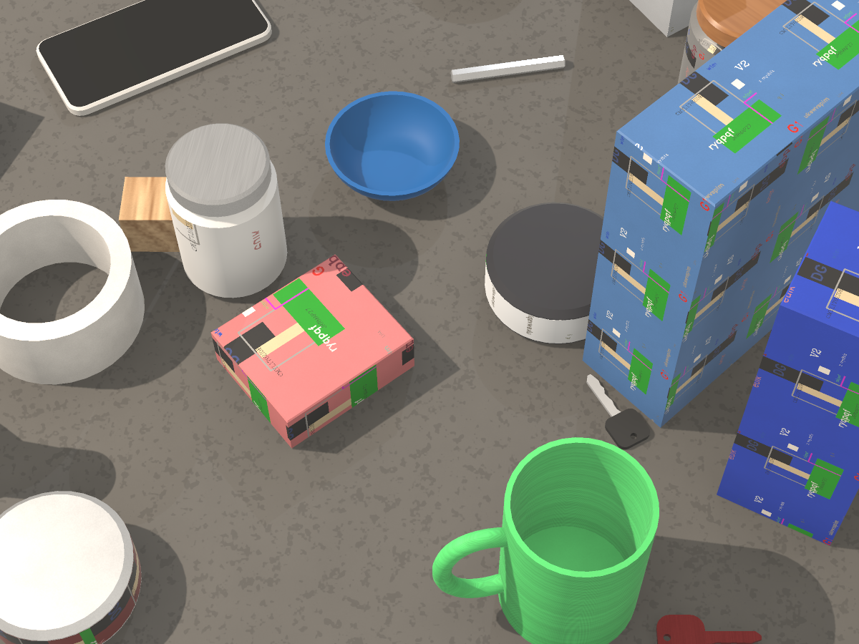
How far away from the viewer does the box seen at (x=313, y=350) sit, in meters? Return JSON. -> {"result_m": 0.882}
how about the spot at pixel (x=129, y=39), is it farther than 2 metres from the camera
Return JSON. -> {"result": false}
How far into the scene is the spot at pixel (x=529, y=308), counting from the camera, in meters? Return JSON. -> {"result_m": 0.895}
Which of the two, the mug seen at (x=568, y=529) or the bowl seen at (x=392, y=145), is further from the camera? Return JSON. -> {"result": "bowl"}
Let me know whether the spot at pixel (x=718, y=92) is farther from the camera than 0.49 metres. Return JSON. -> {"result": true}
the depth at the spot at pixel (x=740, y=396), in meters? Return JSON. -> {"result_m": 0.900}
